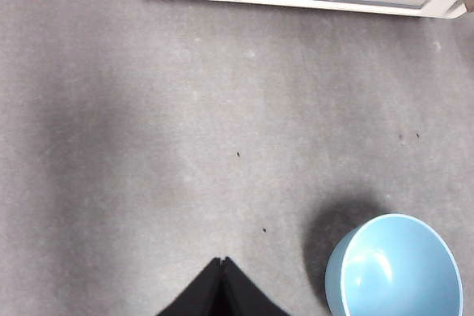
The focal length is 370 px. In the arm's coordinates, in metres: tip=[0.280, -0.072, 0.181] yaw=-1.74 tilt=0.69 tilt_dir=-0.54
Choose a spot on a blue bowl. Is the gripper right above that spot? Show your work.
Blue bowl: pixel (394, 281)
Where the gripper would land: (159, 286)
Offset right in the image ≈ 0.218 m
Offset up in the image ≈ 0.005 m
Image right, in the arm's axes = (cos(yaw), sin(yaw)) = (cos(-1.74), sin(-1.74)) = (-0.168, -0.986)
Image up, in the arm's axes = (-sin(yaw), cos(yaw)) = (0.986, -0.168)
Move = offset right × image right + offset up × image up = 0.218 × (-0.168, -0.986) + 0.005 × (0.986, -0.168) = (-0.032, -0.216) m
Target = tip + move = (0.280, -0.072) + (-0.032, -0.216) = (0.248, -0.288) m
Length of the move = √((-0.032)² + (-0.216)²) = 0.218 m
Lined up (within 0.02 m)? 0.218 ≥ 0.02, so no
